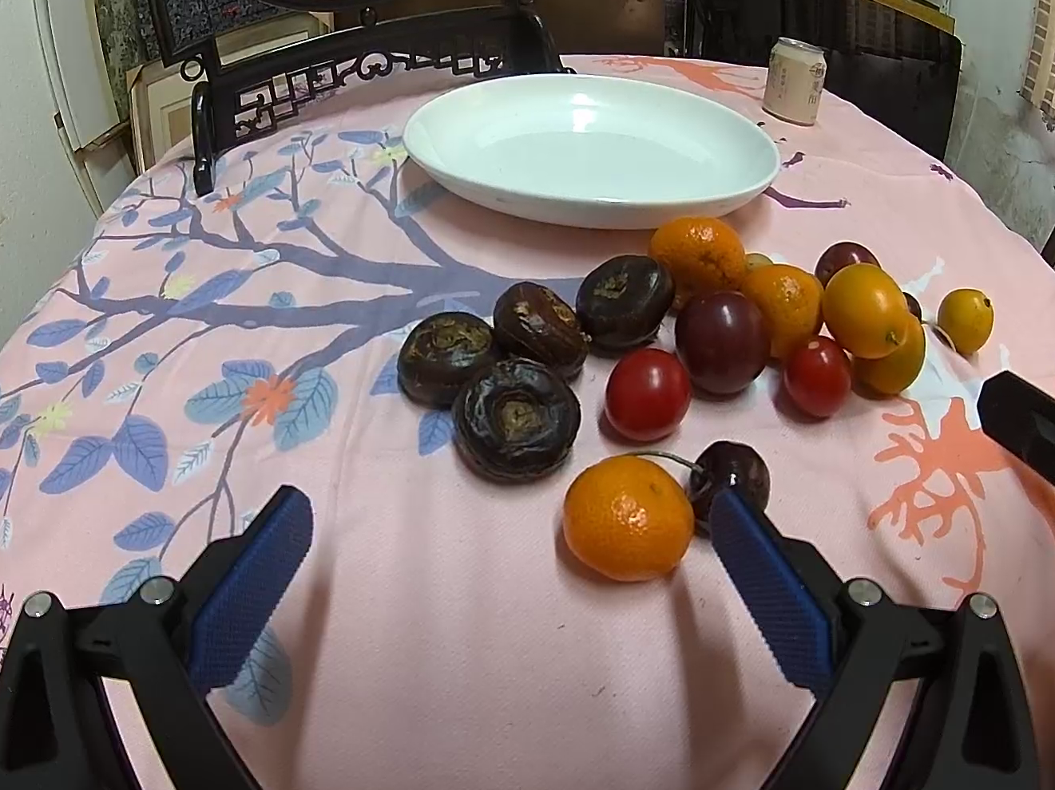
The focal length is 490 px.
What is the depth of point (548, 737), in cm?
10.1
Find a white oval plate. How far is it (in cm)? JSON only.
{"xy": [555, 149], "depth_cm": 34.1}
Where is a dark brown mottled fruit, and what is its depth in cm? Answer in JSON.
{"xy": [515, 416], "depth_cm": 15.6}
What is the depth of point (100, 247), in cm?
29.3
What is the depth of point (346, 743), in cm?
9.8
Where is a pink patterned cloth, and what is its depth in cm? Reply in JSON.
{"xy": [444, 701], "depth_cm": 11.0}
